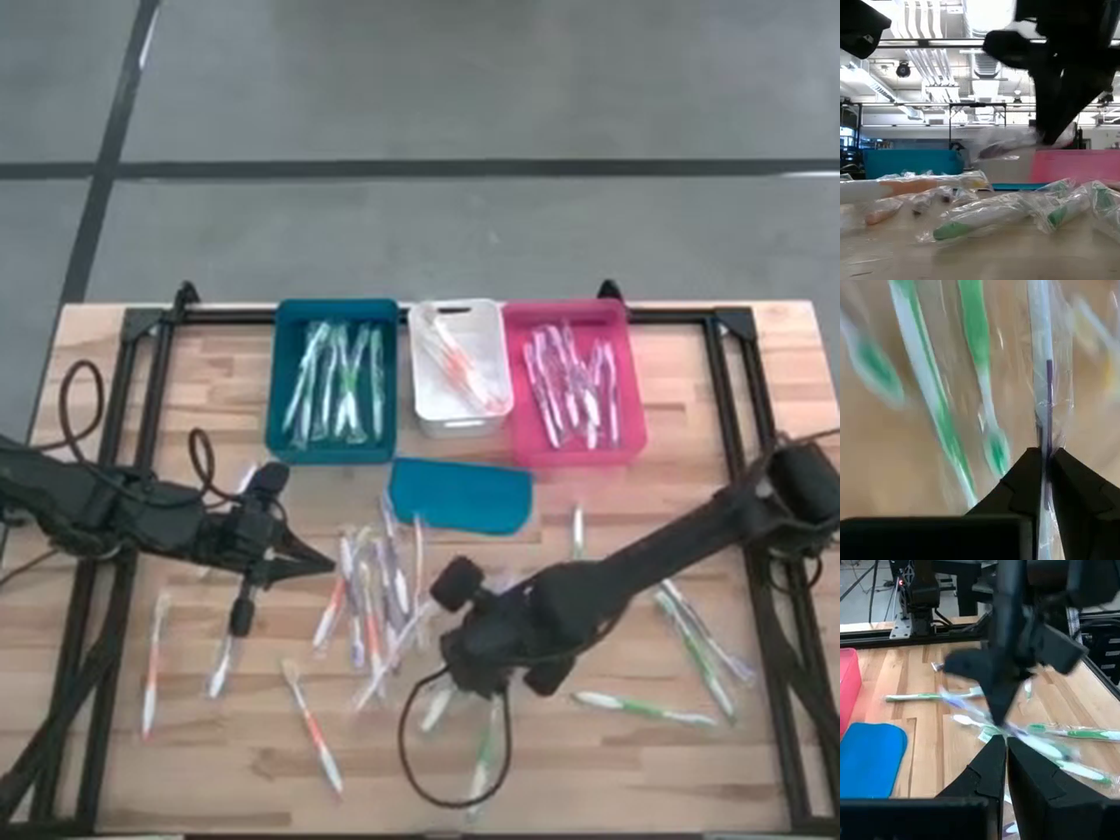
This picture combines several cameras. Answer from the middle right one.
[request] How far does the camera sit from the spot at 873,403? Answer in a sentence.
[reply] I'd say 14.2 centimetres.
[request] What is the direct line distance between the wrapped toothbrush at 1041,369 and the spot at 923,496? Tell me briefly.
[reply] About 10.2 centimetres.
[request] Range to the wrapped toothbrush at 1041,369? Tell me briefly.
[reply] 15.4 centimetres from the camera.
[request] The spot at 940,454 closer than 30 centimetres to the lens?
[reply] Yes.
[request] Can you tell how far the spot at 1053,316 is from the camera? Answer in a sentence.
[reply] It's roughly 14.6 centimetres from the lens.
